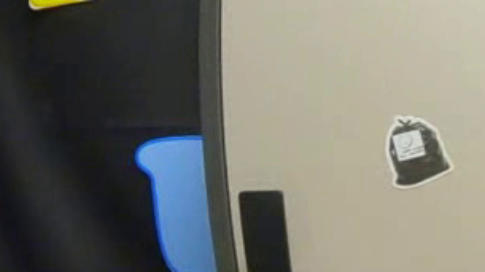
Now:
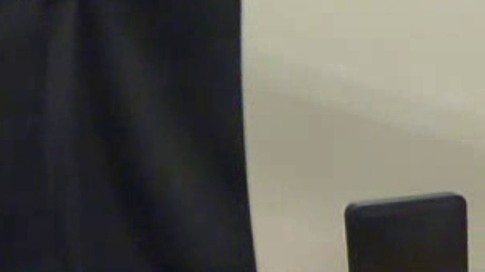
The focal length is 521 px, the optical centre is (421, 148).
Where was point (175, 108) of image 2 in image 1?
[55, 147]
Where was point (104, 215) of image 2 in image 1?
out of view
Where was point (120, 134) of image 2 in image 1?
[1, 174]
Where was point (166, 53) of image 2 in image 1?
[45, 90]
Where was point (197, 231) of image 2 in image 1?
out of view
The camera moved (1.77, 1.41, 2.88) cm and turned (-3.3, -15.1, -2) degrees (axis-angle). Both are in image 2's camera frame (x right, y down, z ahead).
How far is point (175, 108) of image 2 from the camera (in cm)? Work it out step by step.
In image 1: (55, 147)
Lens distortion: too large to triangulate
Depth: about 83.0 cm
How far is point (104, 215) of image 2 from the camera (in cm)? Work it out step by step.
In image 1: out of view, so can't triangulate
Depth: about 84.4 cm
